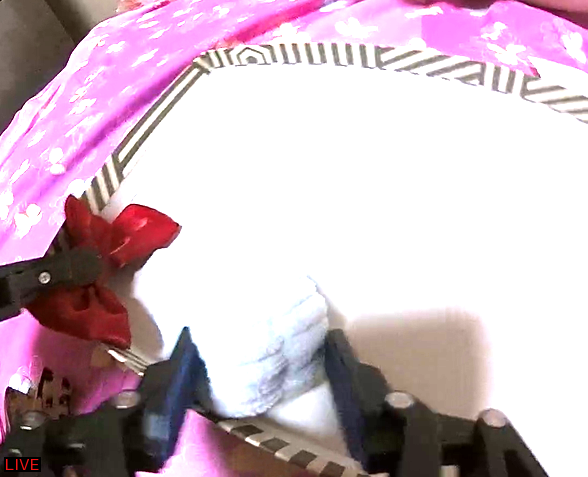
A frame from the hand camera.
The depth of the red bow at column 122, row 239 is 17 cm.
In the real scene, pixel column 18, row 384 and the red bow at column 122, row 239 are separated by 15 cm, point to point.
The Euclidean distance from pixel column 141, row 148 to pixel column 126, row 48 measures 37 cm.
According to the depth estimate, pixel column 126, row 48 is 43 cm from the camera.
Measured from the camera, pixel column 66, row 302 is 13 cm away.
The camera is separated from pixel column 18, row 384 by 16 cm.
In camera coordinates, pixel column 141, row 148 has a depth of 21 cm.
